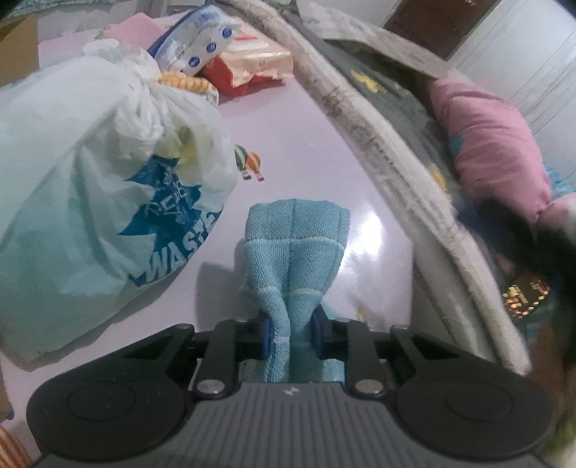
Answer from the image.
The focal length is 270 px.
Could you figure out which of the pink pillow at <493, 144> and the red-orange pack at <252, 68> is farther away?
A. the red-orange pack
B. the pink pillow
B
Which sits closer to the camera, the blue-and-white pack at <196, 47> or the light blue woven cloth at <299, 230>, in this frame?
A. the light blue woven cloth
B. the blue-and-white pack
A
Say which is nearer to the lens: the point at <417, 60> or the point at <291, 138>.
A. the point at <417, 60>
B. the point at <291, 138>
B
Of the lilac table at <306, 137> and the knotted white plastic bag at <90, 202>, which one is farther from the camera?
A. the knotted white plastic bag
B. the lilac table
B
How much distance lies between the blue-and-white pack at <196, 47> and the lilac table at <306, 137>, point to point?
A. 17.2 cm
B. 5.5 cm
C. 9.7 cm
A
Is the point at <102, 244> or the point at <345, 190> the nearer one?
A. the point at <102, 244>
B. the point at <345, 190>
A
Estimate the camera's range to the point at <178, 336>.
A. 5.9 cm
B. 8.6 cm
B
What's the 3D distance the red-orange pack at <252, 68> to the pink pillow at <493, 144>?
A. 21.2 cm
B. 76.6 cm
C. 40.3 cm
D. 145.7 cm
C
